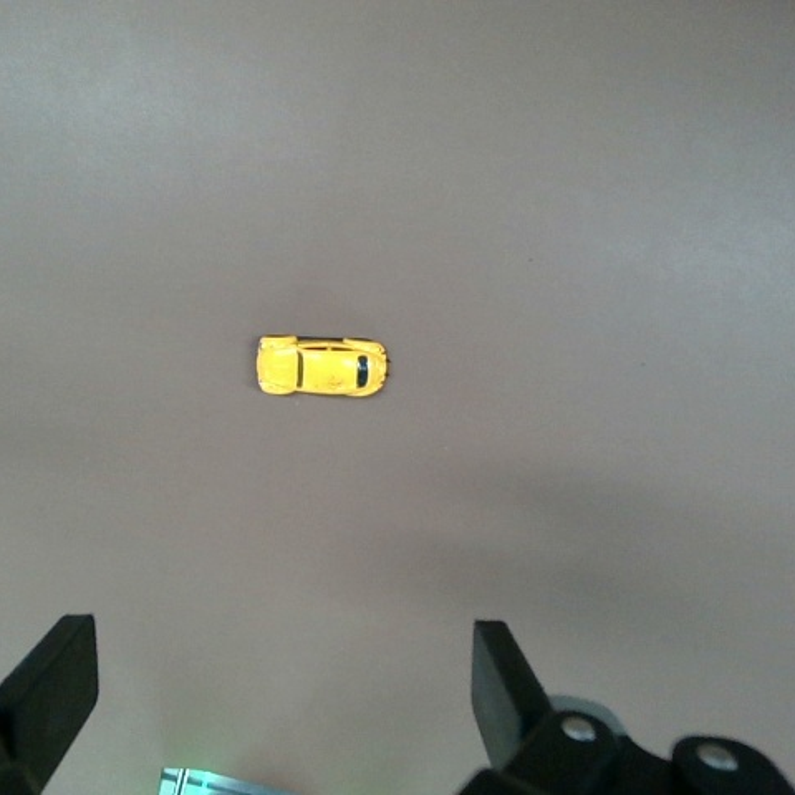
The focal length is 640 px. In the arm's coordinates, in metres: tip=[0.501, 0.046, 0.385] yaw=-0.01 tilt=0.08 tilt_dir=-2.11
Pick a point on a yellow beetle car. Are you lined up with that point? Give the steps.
Yellow beetle car: at (318, 365)
Spot straight below the gripper: (332, 391)
Gap right in the image ≈ -0.010 m
Gap up in the image ≈ 0.022 m
Image right, in the arm's axes = (cos(yaw), sin(yaw)) = (cos(-0.01), sin(-0.01)) = (1.000, -0.010)
Image up, in the arm's axes = (-sin(yaw), cos(yaw)) = (0.010, 1.000)
Move = gap right × image right + gap up × image up = -0.010 × (1.000, -0.010) + 0.022 × (0.010, 1.000) = (-0.010, 0.022) m
Goal = tip + move = (0.501, 0.046) + (-0.010, 0.022) = (0.491, 0.068) m
Distance to move = √((-0.010)² + 0.022²) = 0.024 m
Lined up (within 0.02 m)? 0.024 ≥ 0.02, so no
